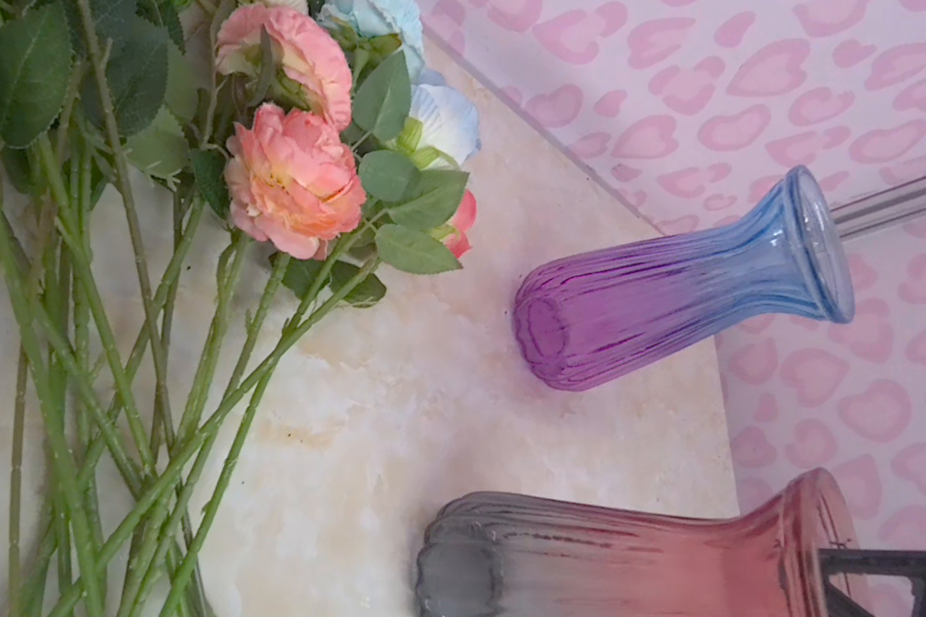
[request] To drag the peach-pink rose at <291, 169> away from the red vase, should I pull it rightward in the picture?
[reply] no
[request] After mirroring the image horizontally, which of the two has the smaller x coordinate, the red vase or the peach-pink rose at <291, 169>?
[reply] the red vase
